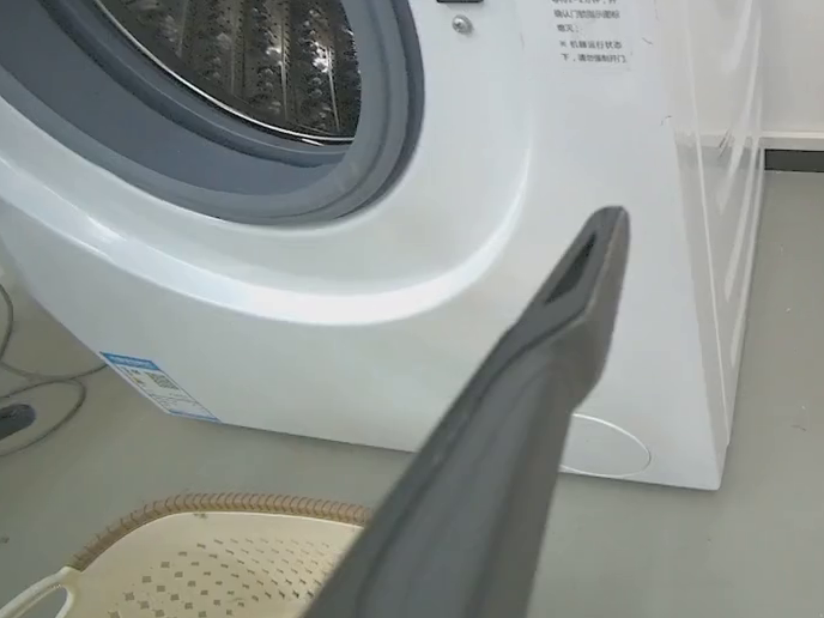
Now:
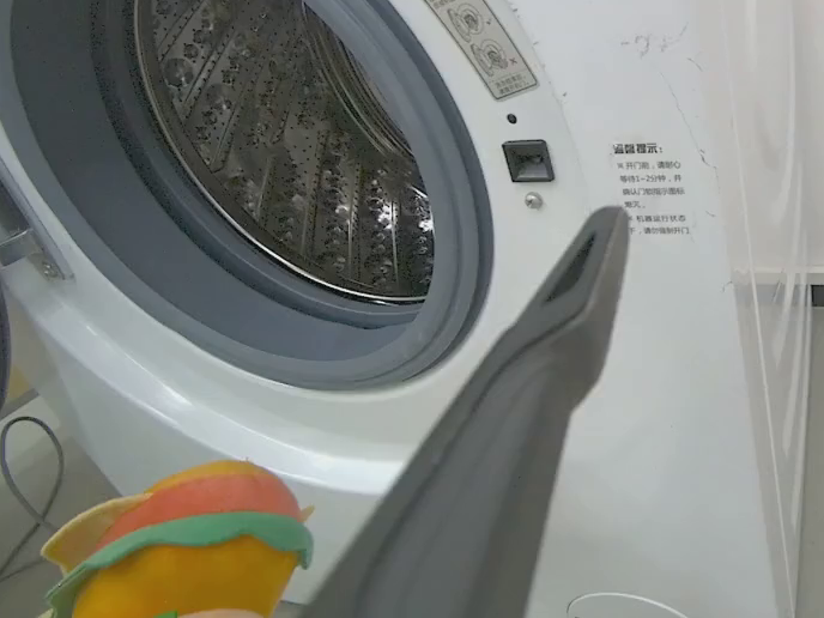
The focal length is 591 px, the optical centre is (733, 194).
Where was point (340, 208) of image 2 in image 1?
[271, 50]
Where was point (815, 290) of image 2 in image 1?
[768, 154]
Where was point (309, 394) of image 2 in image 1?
[248, 230]
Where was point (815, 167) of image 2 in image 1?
[774, 28]
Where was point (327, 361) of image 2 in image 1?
[262, 196]
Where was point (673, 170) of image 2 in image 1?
out of view
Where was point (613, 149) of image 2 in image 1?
out of view
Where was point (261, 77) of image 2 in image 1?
out of view
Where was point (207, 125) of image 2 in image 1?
out of view
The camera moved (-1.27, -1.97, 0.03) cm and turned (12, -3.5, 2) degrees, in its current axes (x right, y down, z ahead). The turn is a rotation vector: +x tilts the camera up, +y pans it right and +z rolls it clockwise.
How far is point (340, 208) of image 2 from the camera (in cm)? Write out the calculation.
Match in image 1: (271, 50)
Lens distortion: too large to triangulate
Estimated depth ≈ 64.7 cm
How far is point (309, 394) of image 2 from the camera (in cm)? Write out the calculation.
Match in image 1: (248, 230)
Lens distortion: too large to triangulate
Estimated depth ≈ 42.2 cm
